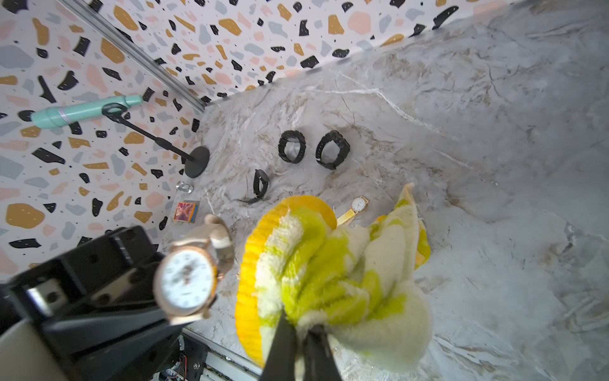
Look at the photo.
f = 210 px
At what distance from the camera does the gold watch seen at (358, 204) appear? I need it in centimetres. Close to 43.4 cm.
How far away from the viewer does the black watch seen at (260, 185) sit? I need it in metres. It's about 0.582 m away.
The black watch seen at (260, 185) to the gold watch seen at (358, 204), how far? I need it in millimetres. approx 273 mm
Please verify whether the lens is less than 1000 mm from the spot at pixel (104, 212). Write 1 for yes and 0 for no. 1
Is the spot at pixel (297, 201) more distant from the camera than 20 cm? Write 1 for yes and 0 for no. 0
